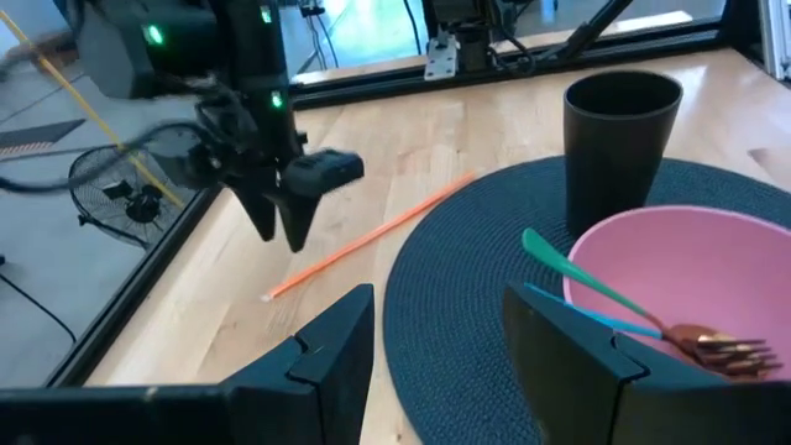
the teal utensil at (581, 272) lateral side vs the fingertips:
right
the copper fork at (710, 352) lateral side vs the fingertips:
right
the teal utensil at (581, 272) ahead of fingertips along the gripper's axis (cm):
12.9
